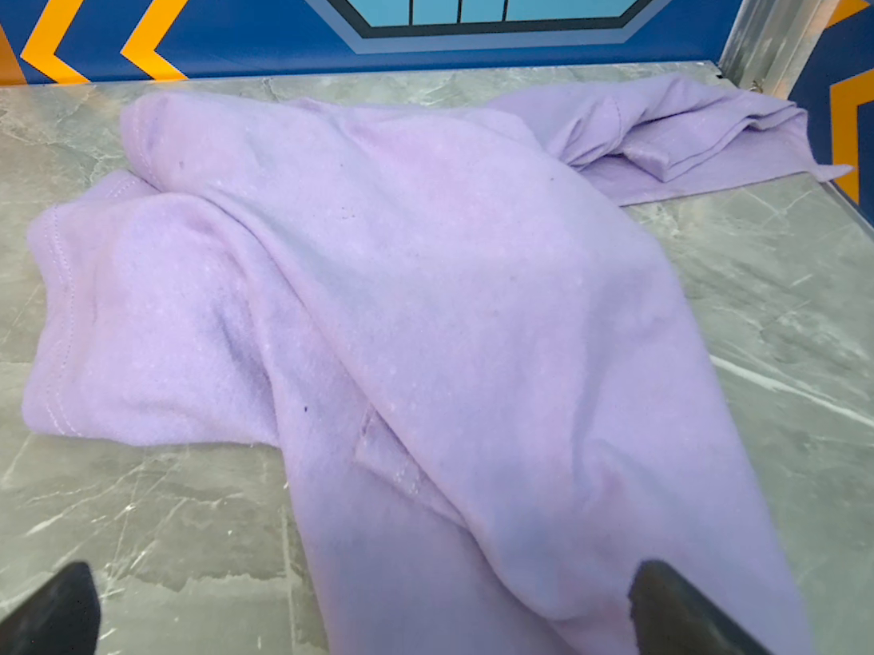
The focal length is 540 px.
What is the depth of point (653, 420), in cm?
18.0
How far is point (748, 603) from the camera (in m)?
0.15
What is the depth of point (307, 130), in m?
0.25
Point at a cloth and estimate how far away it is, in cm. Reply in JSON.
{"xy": [358, 287], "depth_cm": 18.5}
